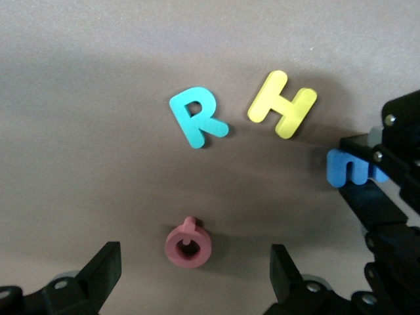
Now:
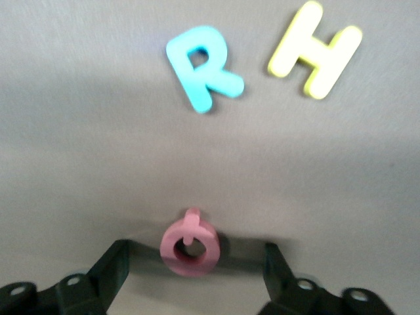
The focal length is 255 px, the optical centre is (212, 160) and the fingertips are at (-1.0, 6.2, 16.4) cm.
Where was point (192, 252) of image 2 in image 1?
[190, 249]
